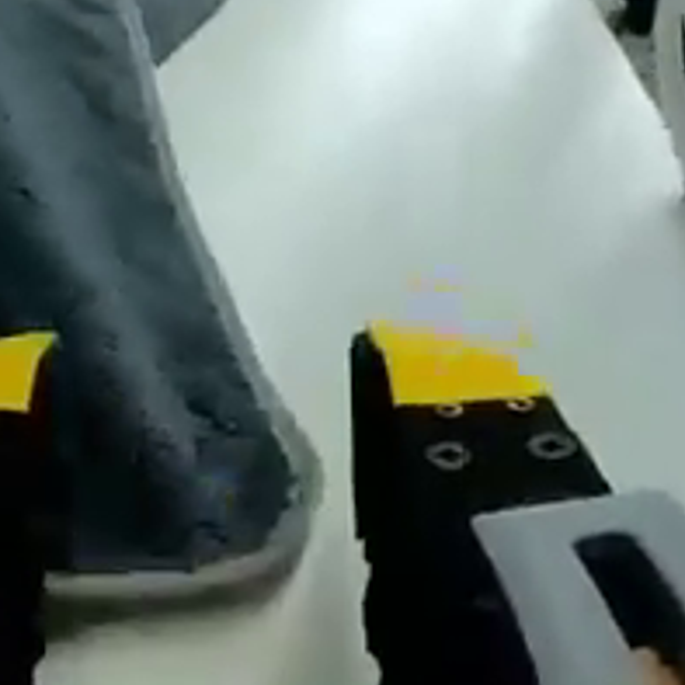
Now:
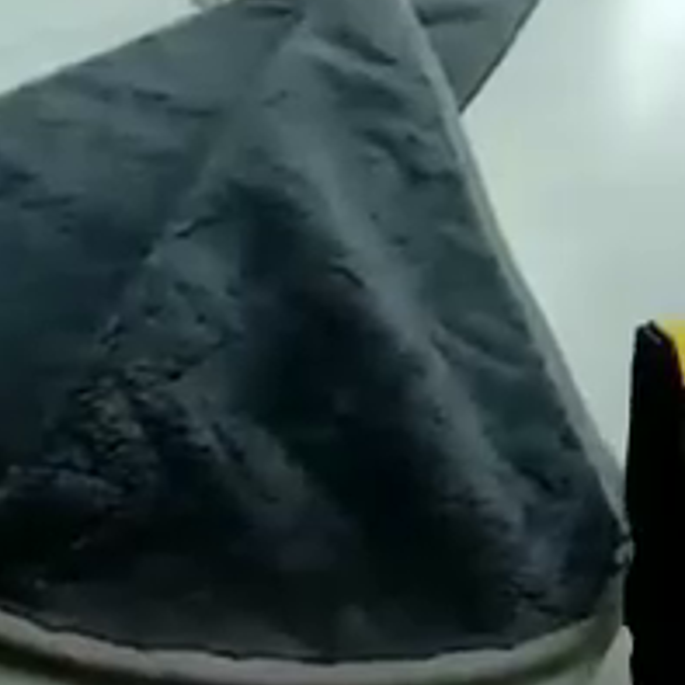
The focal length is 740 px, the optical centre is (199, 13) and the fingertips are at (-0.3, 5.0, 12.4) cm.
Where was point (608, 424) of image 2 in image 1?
[288, 388]
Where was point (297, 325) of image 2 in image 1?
out of view
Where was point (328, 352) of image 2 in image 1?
[6, 268]
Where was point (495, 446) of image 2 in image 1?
[166, 378]
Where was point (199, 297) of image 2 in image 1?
out of view
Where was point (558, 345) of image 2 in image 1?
[230, 296]
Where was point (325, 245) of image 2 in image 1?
[10, 166]
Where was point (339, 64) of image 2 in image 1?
[44, 2]
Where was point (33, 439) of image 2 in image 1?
out of view
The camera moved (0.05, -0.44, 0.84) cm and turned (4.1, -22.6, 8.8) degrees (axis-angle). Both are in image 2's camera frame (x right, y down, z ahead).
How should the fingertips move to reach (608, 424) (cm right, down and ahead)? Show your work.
Match in image 1: (288, 388)
Lens distortion: too large to triangulate
Depth by eye ≈ 14.9 cm
Right of the camera ≈ 10.7 cm
Down from the camera ≈ 10.7 cm
From the fingertips = (right, down, depth) - fingertips = (10.7, 10.7, 14.9) - (-0.3, 5.0, 12.4) = (11.0, 5.7, 2.5) cm
If I closed now, would that point be between the fingertips? no
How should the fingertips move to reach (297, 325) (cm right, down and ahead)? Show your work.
Match in image 1: out of view, so can't triangulate
Depth by eye ≈ 17.8 cm
Right of the camera ≈ 2.5 cm
Down from the camera ≈ 8.1 cm
From the fingertips = (right, down, depth) - fingertips = (2.5, 8.1, 17.8) - (-0.3, 5.0, 12.4) = (2.8, 3.1, 5.4) cm
If I closed now, would that point be between the fingertips? no
